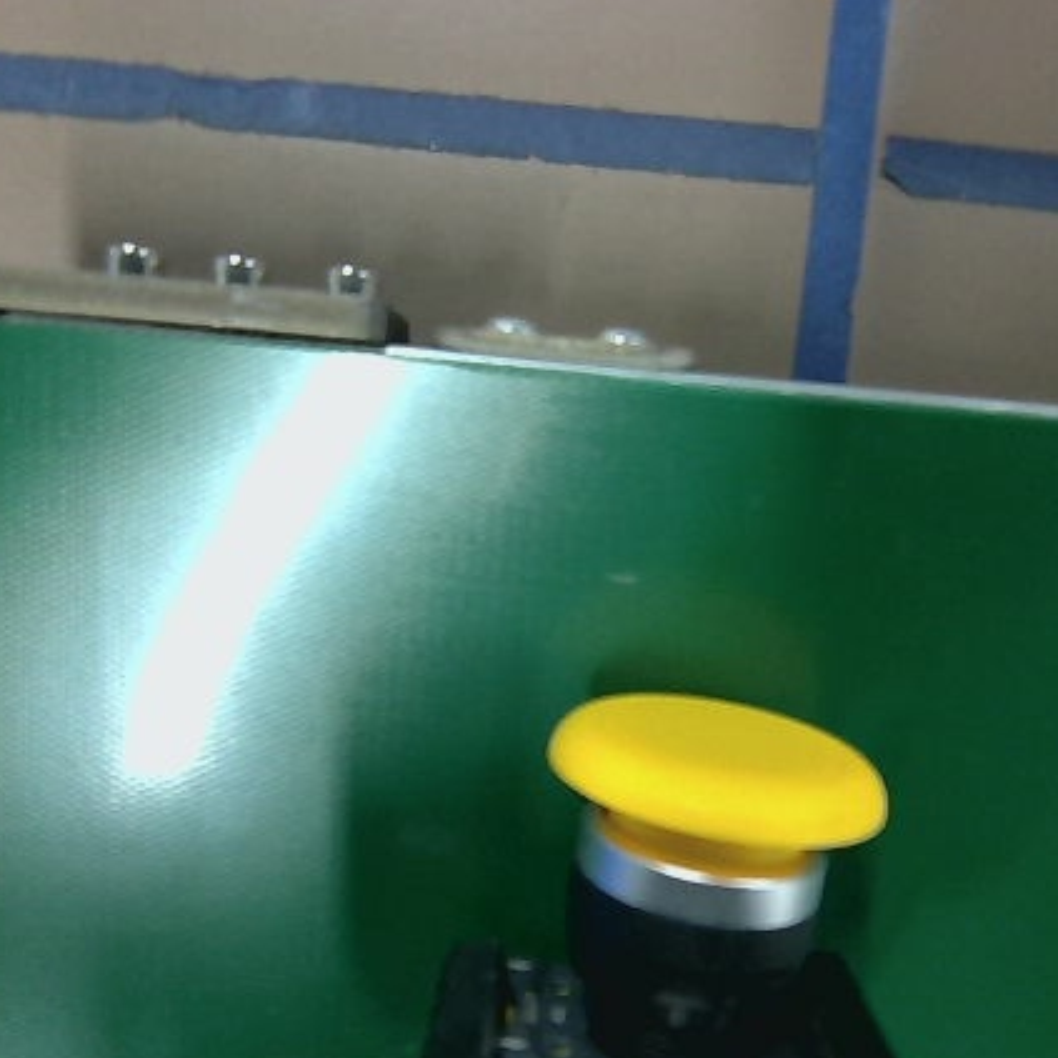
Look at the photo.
Operator: Camera-to-yellow button @ (746, 776) range?
[A] 19.7 cm
[B] 13.7 cm
[C] 28.2 cm
Robot: B
Operator: Please estimate the real-world length of the yellow button @ (746, 776), taking its longest visible dimension.
[A] 12.2 cm
[B] 4.2 cm
[C] 5.9 cm
[D] 8.5 cm
Robot: B
